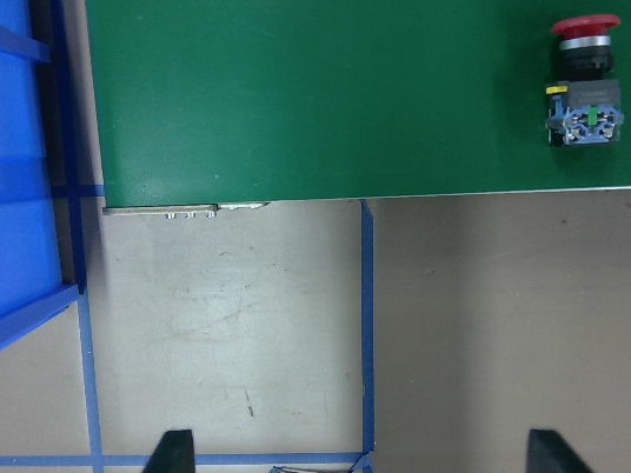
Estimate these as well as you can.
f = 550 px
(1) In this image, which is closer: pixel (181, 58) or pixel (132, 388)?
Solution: pixel (181, 58)
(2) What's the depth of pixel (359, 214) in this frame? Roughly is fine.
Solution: 44 cm
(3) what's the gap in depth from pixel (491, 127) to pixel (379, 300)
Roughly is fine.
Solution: 9 cm
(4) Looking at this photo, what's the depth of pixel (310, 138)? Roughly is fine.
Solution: 37 cm
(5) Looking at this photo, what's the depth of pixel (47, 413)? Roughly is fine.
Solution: 48 cm
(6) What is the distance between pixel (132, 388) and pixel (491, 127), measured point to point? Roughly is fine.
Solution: 36 cm
